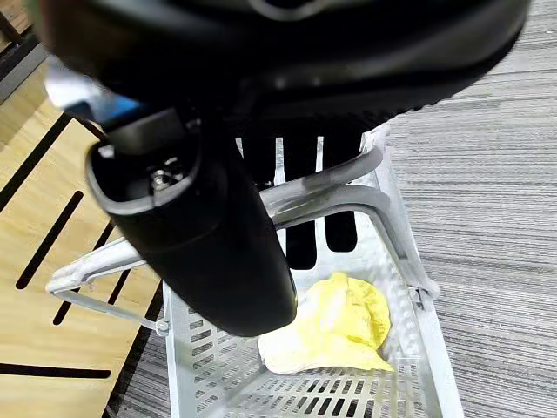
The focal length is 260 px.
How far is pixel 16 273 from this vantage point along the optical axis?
0.417m

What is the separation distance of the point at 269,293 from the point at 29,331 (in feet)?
1.864

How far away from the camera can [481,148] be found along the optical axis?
0.693 meters

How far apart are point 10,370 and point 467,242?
0.885 m

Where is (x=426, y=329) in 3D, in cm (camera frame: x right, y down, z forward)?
(10.9, 8.2, 19.1)

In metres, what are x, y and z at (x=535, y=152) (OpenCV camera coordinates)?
(0.634, -0.158, 0.638)

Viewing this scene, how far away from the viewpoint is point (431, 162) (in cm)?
72.0

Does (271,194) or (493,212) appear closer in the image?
(271,194)

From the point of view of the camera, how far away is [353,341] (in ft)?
1.119

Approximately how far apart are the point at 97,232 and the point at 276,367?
449 mm

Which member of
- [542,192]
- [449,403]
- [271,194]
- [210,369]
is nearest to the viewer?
[271,194]

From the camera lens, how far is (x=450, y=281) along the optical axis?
1.821 ft

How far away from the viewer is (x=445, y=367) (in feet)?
0.611

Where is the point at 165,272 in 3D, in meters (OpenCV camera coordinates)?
(-0.027, 0.013, 0.063)

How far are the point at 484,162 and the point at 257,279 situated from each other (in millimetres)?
818

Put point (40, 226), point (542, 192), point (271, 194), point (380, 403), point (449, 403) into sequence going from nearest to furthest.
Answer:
point (271, 194) → point (449, 403) → point (380, 403) → point (40, 226) → point (542, 192)

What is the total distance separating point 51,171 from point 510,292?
2.905ft

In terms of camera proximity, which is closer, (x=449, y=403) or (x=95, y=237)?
(x=449, y=403)

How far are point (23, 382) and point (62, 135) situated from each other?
42.5 cm

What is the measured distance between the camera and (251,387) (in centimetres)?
32.2

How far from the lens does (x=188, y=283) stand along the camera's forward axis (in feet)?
0.216

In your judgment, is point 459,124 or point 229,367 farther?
point 459,124

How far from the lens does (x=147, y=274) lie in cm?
65.2
